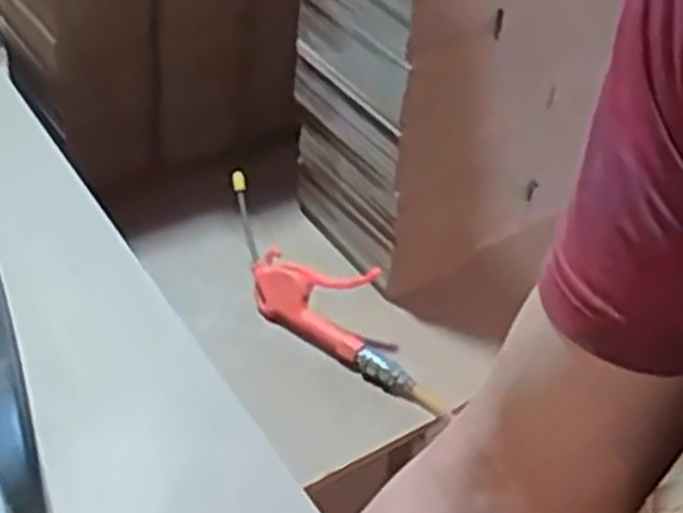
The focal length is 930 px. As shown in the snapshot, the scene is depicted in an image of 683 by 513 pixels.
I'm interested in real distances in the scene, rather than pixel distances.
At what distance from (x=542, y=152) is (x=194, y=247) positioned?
0.372 m

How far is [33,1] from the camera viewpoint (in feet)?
3.519

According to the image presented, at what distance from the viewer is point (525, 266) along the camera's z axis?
3.424ft

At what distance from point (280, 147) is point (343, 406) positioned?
1.227 feet

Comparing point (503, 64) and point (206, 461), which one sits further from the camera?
point (503, 64)

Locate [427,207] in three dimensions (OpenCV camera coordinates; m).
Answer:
(0.082, -0.046, 0.893)

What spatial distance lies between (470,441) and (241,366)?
0.456 metres

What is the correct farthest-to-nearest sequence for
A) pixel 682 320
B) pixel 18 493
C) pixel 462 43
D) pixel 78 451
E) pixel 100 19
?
pixel 100 19, pixel 462 43, pixel 78 451, pixel 18 493, pixel 682 320

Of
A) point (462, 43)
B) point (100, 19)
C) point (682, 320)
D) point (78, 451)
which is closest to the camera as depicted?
point (682, 320)

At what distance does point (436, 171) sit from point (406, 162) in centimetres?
5.2

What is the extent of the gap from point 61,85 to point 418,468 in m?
0.701

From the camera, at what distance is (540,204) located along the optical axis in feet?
3.343

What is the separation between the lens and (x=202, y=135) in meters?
1.001

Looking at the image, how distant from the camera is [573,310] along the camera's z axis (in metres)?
0.325

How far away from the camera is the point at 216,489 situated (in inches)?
23.64

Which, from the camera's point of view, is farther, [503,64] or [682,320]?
[503,64]

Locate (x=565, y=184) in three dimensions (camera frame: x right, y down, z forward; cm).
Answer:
(24.2, -7.8, 102.4)

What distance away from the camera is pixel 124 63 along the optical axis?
1.029 m

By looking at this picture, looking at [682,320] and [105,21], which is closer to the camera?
[682,320]

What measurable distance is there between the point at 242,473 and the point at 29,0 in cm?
69.3

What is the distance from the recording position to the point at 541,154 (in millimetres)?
979

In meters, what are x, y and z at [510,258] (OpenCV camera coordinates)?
(0.184, 0.003, 1.027)

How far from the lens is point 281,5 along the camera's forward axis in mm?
980
